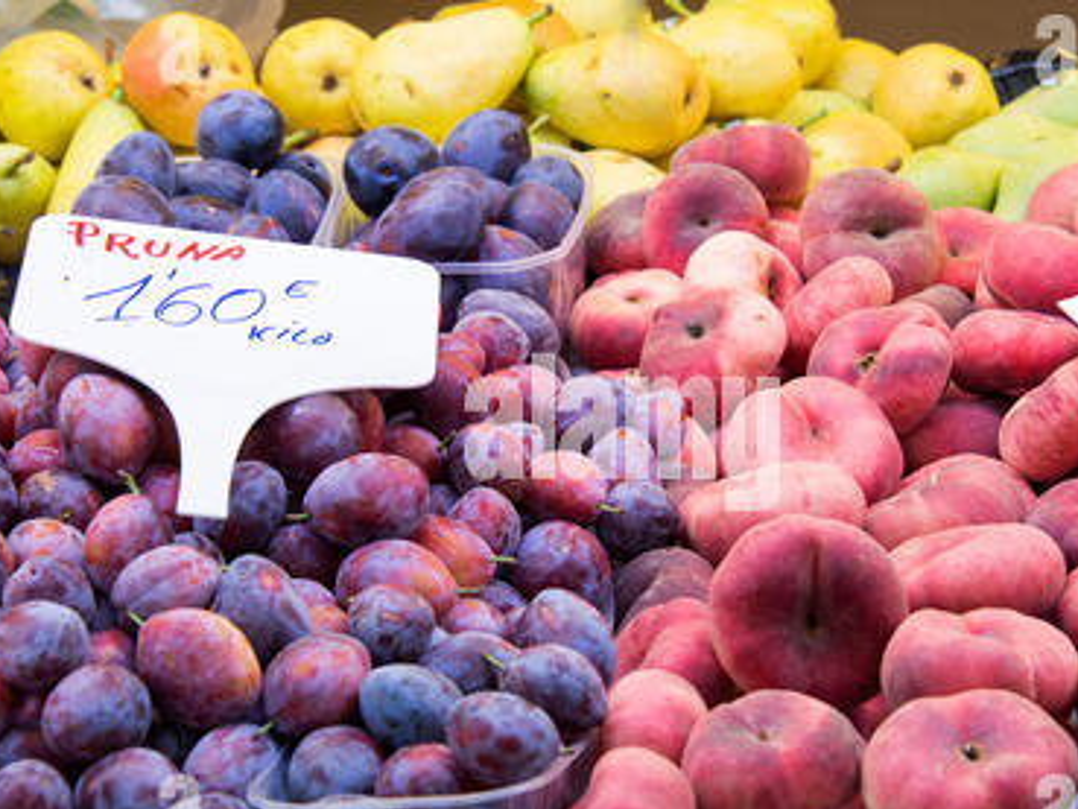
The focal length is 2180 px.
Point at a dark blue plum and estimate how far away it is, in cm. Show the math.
Position in the image: (433, 223)
Opposite edges: (375, 238), (483, 211)
Apparent span = √((483 - 375)² + (238 - 211)²) = 111 px
Actual span ≈ 4.4 cm
Depth = focal length · actual span / apparent span = 2180 · 4.4 / 111 = 86.4 cm
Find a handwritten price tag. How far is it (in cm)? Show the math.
Position in the image: (223, 325)
Opposite edges: (16, 299), (433, 351)
Apparent span = √((433 - 16)² + (351 - 299)²) = 420 px
Actual span ≈ 14.7 cm
Depth = focal length · actual span / apparent span = 2180 · 14.7 / 420 = 76.3 cm
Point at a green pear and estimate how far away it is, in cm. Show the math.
Position in the image: (620, 91)
Opposite edges: (527, 80), (708, 103)
Apparent span = √((708 - 527)² + (103 - 80)²) = 182 px
Actual span ≈ 9.3 cm
Depth = focal length · actual span / apparent span = 2180 · 9.3 / 182 = 111.4 cm
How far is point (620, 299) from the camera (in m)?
0.933
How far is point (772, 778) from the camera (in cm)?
62.3
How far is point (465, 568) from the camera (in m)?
0.730
